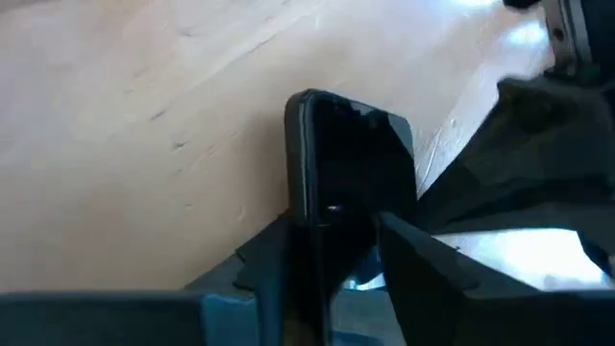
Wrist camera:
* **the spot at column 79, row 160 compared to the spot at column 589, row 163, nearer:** the spot at column 79, row 160
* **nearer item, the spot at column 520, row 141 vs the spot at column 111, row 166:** the spot at column 111, row 166
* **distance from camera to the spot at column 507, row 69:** 20.8 cm
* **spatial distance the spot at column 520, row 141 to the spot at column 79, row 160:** 15.3 cm
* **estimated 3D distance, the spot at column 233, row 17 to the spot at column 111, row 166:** 5.9 cm
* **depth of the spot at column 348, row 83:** 12.6 cm
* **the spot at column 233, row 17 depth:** 10.0 cm
